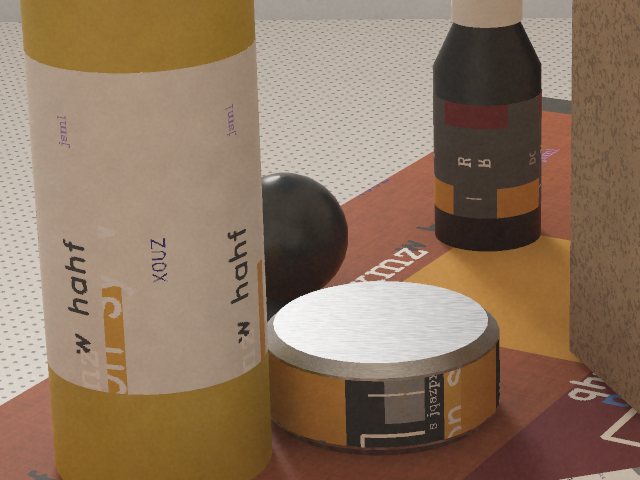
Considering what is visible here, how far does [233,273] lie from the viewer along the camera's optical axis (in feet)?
2.50

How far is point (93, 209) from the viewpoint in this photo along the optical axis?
0.74 m

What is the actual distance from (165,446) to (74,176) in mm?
97

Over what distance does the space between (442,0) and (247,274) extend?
3738 millimetres

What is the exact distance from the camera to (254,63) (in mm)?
757

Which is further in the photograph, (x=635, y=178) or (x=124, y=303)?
(x=635, y=178)

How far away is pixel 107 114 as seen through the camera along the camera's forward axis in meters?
0.73

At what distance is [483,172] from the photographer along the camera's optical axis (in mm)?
980

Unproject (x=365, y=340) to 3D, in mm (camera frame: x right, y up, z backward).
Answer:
(16, -35, -814)

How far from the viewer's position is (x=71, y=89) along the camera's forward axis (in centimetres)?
73.2

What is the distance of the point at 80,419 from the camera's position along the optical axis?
2.547ft

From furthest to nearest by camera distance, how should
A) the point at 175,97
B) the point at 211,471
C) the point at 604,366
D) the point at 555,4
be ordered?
the point at 555,4, the point at 604,366, the point at 211,471, the point at 175,97

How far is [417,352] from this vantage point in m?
0.80

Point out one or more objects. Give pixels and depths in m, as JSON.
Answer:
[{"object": "ball", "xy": [300, 235], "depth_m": 0.917}, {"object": "can", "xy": [383, 367], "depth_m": 0.794}]

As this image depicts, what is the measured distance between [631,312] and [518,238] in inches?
6.96

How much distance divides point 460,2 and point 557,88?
3076mm

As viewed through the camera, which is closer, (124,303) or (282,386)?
(124,303)

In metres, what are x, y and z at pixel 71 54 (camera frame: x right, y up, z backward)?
(-0.078, 0.058, -0.728)
